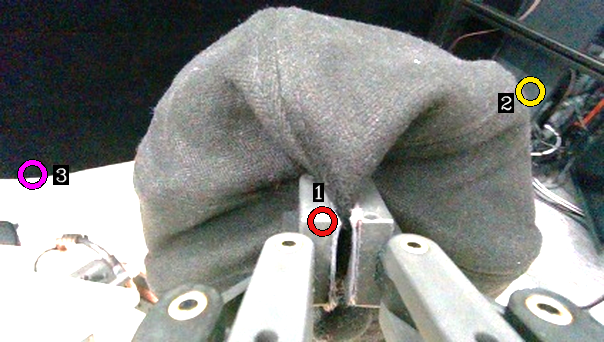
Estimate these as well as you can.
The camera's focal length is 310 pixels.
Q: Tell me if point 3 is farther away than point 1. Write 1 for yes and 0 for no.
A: 1
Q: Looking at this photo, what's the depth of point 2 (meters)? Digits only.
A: 1.23
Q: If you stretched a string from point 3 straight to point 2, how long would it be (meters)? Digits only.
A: 1.91
